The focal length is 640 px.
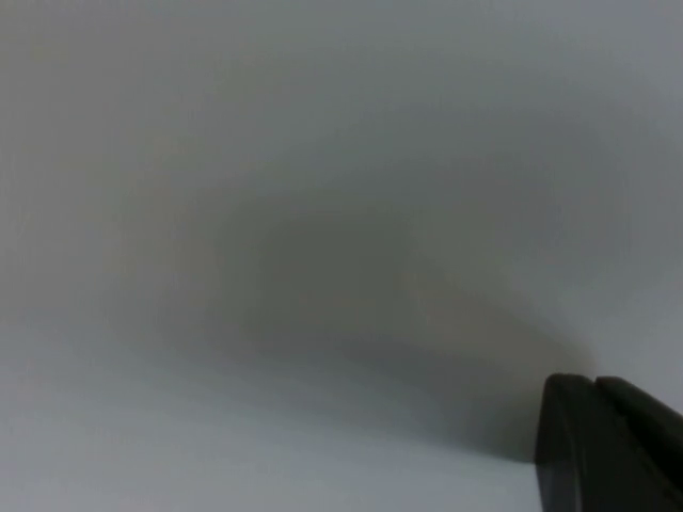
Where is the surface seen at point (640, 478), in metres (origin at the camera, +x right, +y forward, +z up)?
(0.037, 0.079, -0.026)

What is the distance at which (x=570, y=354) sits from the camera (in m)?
0.134

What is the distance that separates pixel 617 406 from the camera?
0.323 feet

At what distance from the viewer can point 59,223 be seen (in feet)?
0.387

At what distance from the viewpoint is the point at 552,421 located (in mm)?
106

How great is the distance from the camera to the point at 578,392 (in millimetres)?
103

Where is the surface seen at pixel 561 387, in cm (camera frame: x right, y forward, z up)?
(3.6, 10.6, -2.0)

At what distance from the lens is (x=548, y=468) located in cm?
10.7

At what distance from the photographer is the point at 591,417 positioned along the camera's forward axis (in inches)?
3.71

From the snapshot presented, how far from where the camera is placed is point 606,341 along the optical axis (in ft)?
0.438

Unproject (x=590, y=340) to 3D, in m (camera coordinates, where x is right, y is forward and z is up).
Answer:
(0.052, 0.134, -0.016)

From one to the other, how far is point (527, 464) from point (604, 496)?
0.199 ft

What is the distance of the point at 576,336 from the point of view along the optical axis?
0.438 feet

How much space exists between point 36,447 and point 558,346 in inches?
3.99
